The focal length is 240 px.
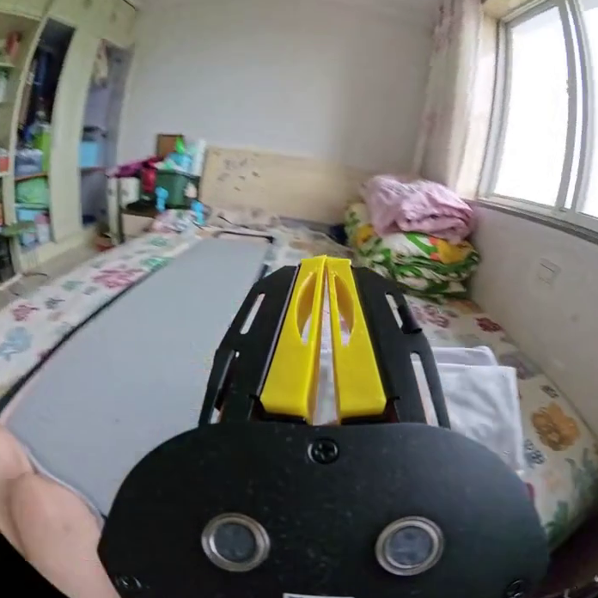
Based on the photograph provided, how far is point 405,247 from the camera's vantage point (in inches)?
59.95

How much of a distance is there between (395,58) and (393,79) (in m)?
0.343

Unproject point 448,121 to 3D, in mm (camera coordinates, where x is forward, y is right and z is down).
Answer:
(1728, 1525, -1785)

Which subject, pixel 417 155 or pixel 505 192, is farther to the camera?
pixel 417 155

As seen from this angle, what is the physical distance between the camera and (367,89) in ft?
7.536

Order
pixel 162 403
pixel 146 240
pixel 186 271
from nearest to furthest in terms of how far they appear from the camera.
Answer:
pixel 162 403
pixel 186 271
pixel 146 240

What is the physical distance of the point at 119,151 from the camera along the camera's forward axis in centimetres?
288.3

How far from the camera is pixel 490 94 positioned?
1364 mm

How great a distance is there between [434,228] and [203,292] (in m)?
1.628

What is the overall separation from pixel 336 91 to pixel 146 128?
115.07 inches

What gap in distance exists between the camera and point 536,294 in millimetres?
993

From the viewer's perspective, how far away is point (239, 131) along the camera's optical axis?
273.7cm

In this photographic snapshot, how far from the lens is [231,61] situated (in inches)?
88.68

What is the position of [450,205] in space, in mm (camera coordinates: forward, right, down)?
(1482, 1129, -671)

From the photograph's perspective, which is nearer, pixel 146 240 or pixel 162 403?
pixel 162 403

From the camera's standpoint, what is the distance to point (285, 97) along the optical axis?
247.7cm

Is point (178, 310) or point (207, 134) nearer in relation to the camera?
point (178, 310)

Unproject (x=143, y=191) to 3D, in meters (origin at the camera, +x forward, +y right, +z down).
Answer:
(2.759, -2.190, -1.392)

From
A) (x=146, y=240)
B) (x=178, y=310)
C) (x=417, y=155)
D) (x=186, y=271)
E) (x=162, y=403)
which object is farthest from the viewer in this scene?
(x=417, y=155)

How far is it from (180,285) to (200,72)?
336.9cm

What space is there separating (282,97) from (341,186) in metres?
1.487

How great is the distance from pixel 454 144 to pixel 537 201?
98.6 centimetres

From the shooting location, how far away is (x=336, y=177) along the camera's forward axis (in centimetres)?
288.9
